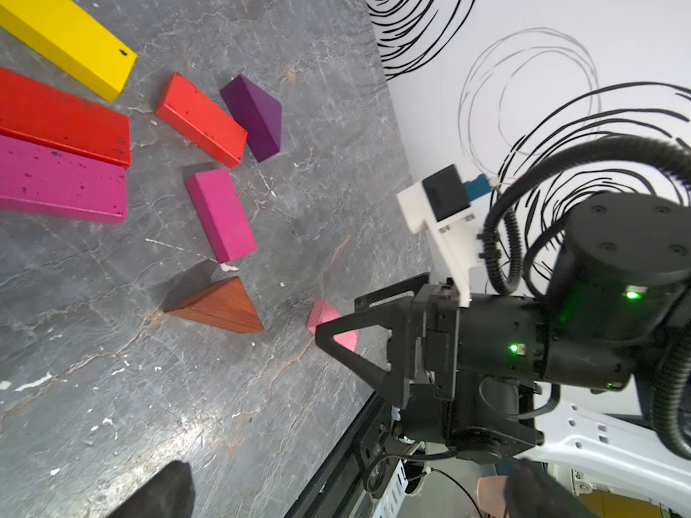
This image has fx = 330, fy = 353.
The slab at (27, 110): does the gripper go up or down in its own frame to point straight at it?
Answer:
Up.
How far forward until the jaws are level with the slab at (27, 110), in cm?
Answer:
Around 11.6 cm.
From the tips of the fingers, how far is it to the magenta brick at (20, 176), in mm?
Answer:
Around 189 mm.
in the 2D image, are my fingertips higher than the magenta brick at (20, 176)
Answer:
No.
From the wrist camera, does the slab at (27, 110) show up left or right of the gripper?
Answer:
Left.
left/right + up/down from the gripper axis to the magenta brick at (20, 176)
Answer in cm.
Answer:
Left 15.1 cm, up 6.0 cm.
